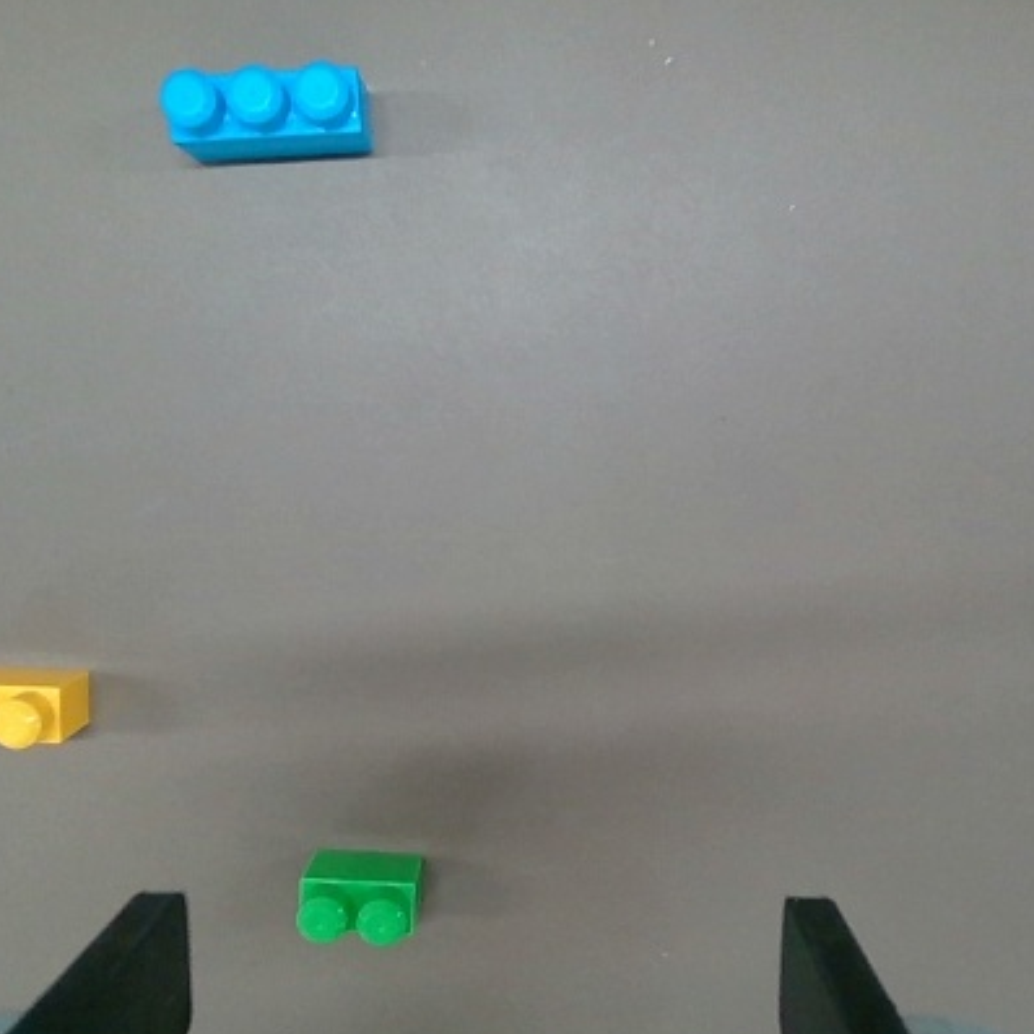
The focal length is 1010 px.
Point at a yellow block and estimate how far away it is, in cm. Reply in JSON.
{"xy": [22, 707], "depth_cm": 51.6}
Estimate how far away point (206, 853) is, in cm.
58.0
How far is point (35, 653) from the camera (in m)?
0.562
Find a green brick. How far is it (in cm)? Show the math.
Location: (370, 892)
Endpoints: (299, 895), (419, 900)
Span in pixels = √((419 - 299)² + (900 - 895)²) = 120 px
Real span ≈ 6.5 cm
Distance = focal length × real span / span in pixels = 1010 × 6.5 / 120 = 54.7 cm
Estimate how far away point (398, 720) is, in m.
0.573
